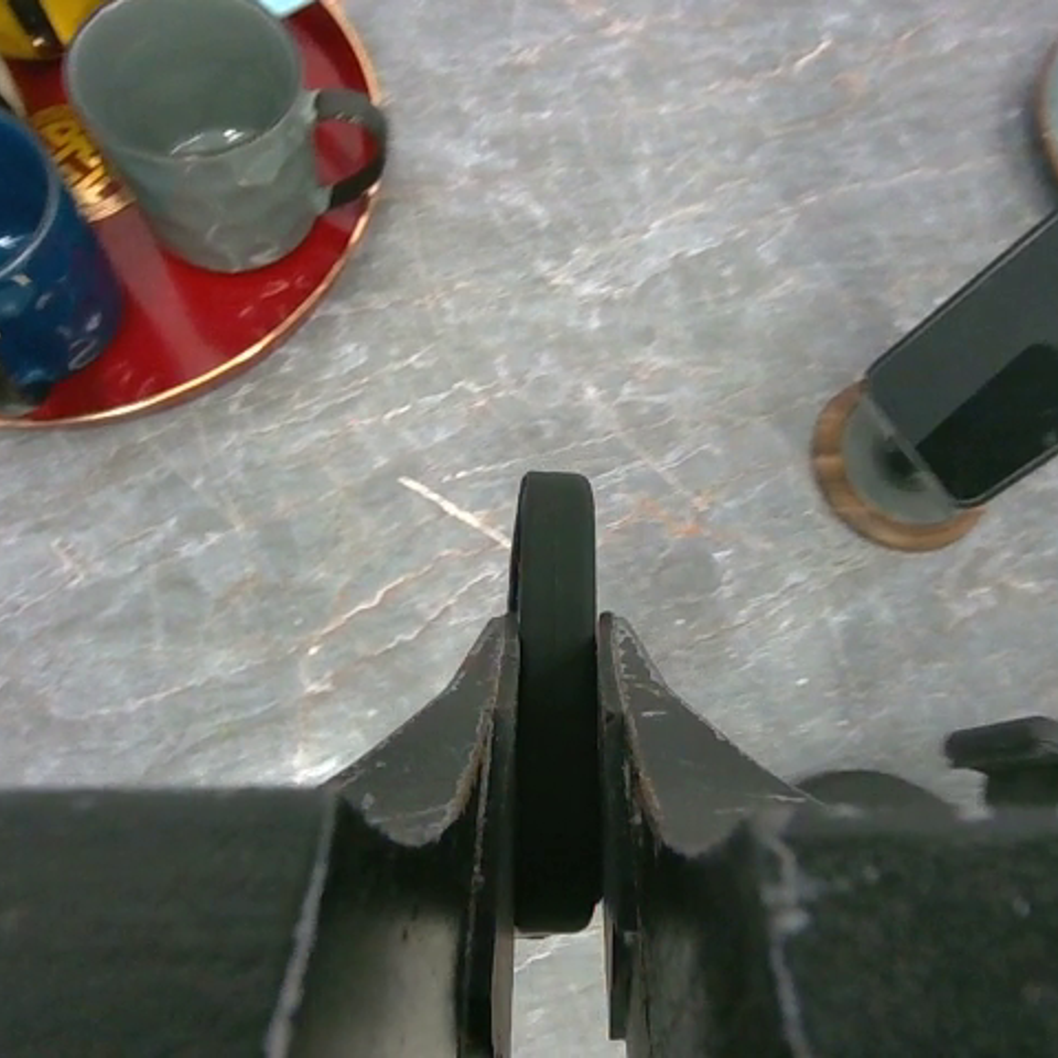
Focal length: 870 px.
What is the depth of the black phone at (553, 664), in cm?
12.7
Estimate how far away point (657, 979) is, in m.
0.061
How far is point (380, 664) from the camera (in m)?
0.373
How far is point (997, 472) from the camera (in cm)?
34.9
